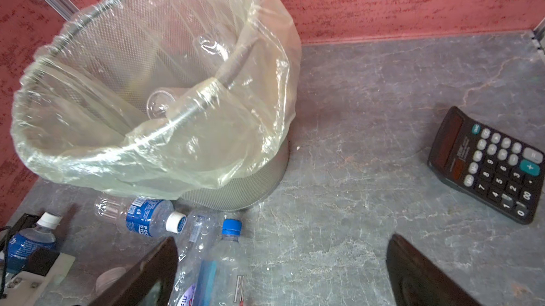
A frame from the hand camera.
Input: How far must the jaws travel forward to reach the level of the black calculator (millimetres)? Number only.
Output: 211
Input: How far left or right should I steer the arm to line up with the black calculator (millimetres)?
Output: 313 right
